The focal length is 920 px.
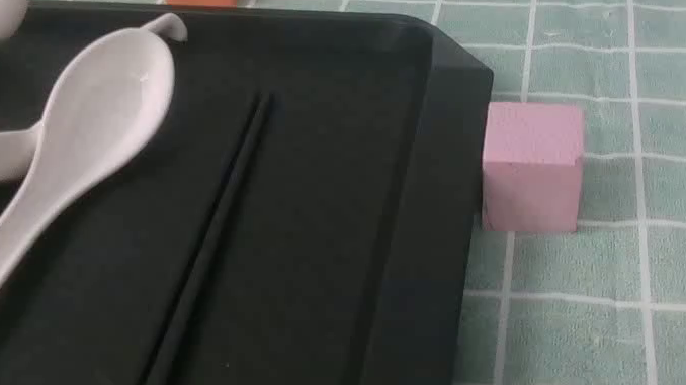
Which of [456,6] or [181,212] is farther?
[456,6]

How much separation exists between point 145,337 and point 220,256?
40 millimetres

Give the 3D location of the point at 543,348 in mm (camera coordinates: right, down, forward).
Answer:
(63, 49, 282)

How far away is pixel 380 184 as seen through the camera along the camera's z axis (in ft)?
1.130

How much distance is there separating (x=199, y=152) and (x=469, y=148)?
0.112 m

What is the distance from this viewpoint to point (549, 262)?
31.0 centimetres

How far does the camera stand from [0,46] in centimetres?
44.6

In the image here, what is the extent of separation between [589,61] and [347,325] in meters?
0.184

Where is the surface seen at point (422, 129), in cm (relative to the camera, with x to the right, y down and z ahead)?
(2.9, -2.3, 33.7)

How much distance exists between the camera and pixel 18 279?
325 millimetres

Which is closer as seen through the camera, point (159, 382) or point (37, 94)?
point (159, 382)

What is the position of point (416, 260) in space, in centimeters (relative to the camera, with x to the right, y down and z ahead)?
(2.3, 2.1, 28.6)

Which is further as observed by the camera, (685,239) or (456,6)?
(456,6)

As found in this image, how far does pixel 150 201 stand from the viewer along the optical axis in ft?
1.149

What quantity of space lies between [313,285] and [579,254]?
0.302 feet

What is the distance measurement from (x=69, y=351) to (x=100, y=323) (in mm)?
13

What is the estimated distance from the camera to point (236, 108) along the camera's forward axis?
1.282 ft

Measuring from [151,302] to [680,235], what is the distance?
0.600 ft

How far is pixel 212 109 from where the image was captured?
1.287 ft

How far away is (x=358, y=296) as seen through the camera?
0.302 m

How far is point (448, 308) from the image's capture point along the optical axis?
0.268 metres
